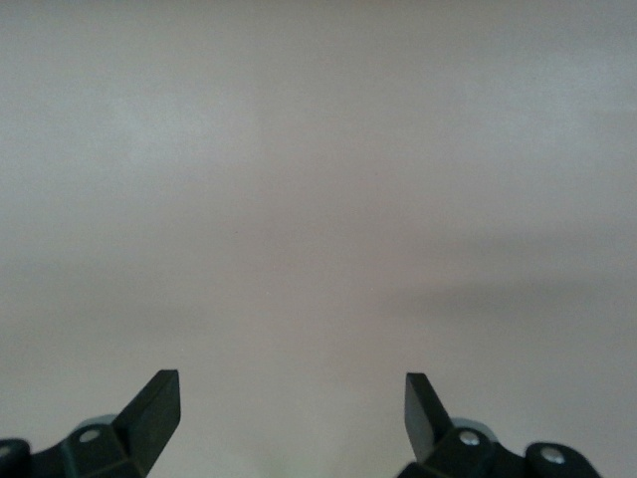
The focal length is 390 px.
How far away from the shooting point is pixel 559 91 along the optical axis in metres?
0.517

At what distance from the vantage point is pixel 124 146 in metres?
0.554

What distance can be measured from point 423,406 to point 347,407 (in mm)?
533

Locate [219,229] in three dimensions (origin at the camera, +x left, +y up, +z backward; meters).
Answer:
(0.150, 0.016, -0.570)

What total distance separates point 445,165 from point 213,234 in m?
0.349

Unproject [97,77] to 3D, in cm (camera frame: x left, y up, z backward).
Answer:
(31.6, 23.1, -53.9)

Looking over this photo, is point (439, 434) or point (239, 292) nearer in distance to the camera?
point (439, 434)

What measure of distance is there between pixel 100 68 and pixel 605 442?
944 millimetres

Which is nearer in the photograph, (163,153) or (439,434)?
(439,434)

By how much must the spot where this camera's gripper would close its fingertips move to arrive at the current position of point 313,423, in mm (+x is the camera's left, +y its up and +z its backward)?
(2, -235, -453)

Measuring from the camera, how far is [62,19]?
527 millimetres

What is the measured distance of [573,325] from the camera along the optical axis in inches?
22.47

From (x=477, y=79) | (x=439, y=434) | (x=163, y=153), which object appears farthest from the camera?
(x=163, y=153)

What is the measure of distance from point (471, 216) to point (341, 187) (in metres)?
0.190

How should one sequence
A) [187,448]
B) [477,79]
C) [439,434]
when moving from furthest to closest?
1. [187,448]
2. [477,79]
3. [439,434]

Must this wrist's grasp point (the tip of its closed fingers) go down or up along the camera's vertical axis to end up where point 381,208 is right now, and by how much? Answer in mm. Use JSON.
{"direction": "up", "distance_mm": 106}

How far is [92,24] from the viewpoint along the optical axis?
20.72 inches

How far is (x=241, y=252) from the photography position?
1.884 feet

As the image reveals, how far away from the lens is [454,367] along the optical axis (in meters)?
0.590

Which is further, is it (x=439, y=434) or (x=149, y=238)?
(x=149, y=238)

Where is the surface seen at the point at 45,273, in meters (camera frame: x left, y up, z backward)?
(0.429, -0.051, -0.593)

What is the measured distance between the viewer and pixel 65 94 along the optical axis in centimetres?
54.5

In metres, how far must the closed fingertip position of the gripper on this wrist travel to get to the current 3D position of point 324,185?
0.413

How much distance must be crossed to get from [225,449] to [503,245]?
54.6 cm

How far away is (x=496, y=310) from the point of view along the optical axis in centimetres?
57.2

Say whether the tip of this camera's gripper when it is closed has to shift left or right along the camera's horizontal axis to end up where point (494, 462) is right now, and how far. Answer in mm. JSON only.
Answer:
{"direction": "right", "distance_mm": 55}

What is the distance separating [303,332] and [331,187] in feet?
0.734
